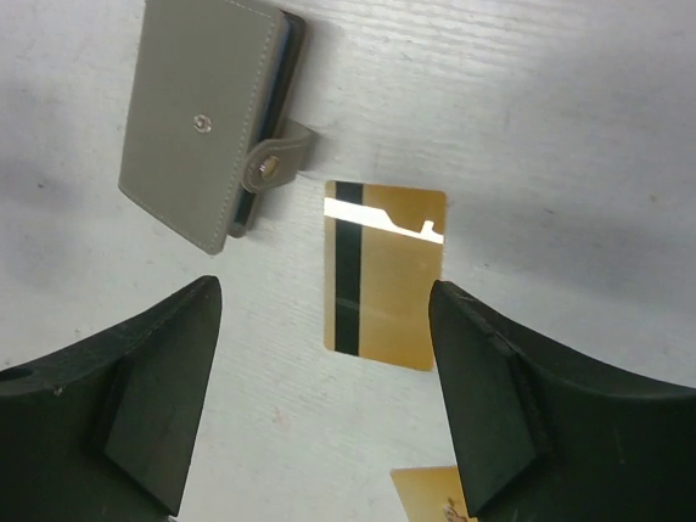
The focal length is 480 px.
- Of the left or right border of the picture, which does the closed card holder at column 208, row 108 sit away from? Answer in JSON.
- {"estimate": "right"}
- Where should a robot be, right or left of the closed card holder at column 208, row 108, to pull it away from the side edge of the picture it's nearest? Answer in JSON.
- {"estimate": "right"}
